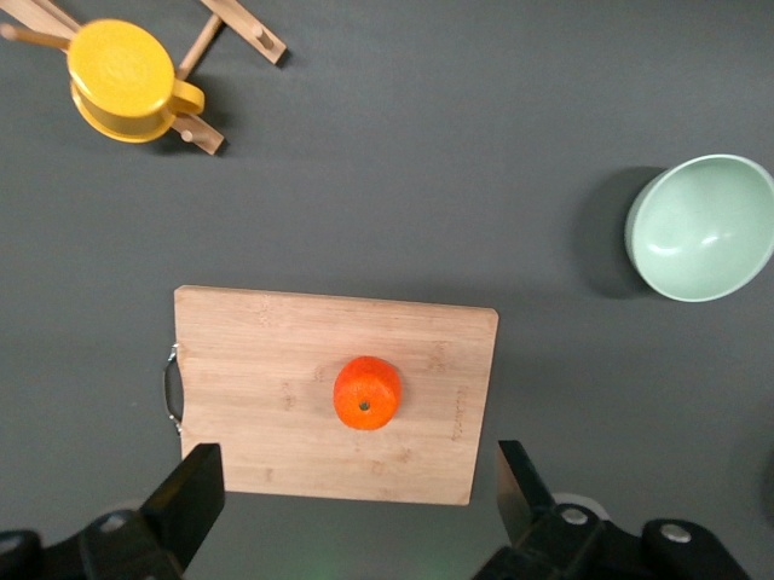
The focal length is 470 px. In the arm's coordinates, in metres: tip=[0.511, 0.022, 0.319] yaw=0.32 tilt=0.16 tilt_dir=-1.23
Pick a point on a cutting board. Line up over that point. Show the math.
Cutting board: pixel (261, 355)
Spot straight below the gripper: (379, 277)
Gap right in the picture ≈ -0.125 m
Gap up in the picture ≈ -0.079 m
Picture right, in the arm's axes = (cos(yaw), sin(yaw)) = (cos(0.32), sin(0.32)) = (0.949, 0.315)
Picture up, in the arm's axes = (-sin(yaw), cos(yaw)) = (-0.315, 0.949)
Move = gap right × picture right + gap up × picture up = -0.125 × (0.949, 0.315) + (-0.079) × (-0.315, 0.949) = (-0.094, -0.114) m
Goal = tip + move = (0.511, 0.022) + (-0.094, -0.114) = (0.417, -0.092) m
Distance to move = √((-0.094)² + (-0.114)²) = 0.148 m
Lined up before the move (within 0.02 m)? 0.148 ≥ 0.02, so no
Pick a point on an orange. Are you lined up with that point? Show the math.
Orange: pixel (367, 389)
Spot straight below the gripper: (379, 277)
Gap right in the picture ≈ -0.013 m
Gap up in the picture ≈ -0.095 m
Picture right, in the arm's axes = (cos(yaw), sin(yaw)) = (cos(0.32), sin(0.32)) = (0.949, 0.315)
Picture up, in the arm's axes = (-sin(yaw), cos(yaw)) = (-0.315, 0.949)
Move = gap right × picture right + gap up × picture up = -0.013 × (0.949, 0.315) + (-0.095) × (-0.315, 0.949) = (0.018, -0.094) m
Goal = tip + move = (0.511, 0.022) + (0.018, -0.094) = (0.529, -0.072) m
Distance to move = √(0.018² + (-0.094)²) = 0.096 m
Lined up (within 0.02 m)? 0.096 ≥ 0.02, so no
